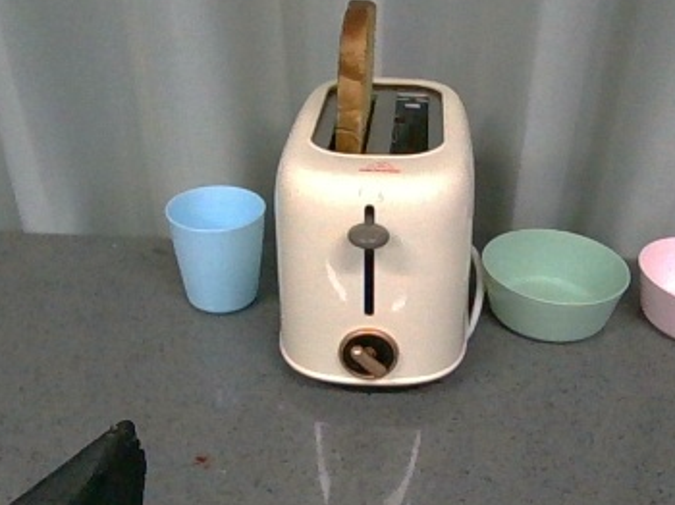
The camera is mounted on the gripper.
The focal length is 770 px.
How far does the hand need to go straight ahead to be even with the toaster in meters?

0.340 m.

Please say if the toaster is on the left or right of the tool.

Left.

